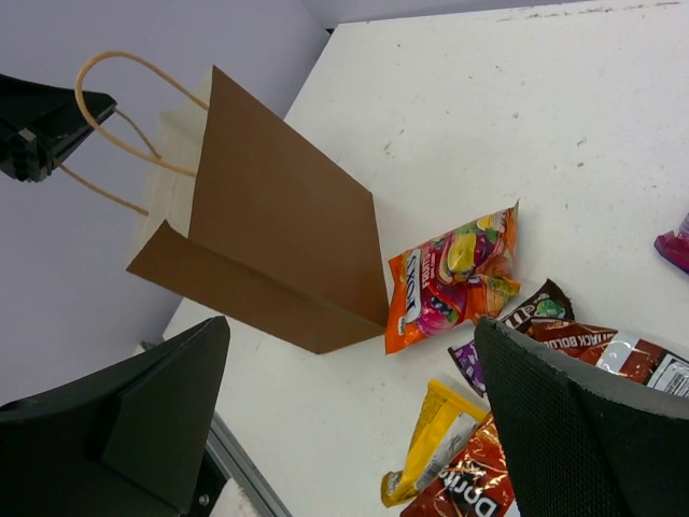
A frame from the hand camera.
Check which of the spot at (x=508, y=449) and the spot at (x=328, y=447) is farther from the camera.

the spot at (x=328, y=447)

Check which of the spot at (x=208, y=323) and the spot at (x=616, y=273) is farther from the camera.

the spot at (x=616, y=273)

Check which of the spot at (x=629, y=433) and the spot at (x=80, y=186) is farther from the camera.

the spot at (x=80, y=186)

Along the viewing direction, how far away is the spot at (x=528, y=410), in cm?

10.3 cm

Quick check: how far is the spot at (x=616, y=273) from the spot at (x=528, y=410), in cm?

33.4 cm

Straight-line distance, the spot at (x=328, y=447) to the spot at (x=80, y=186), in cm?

56.8 cm

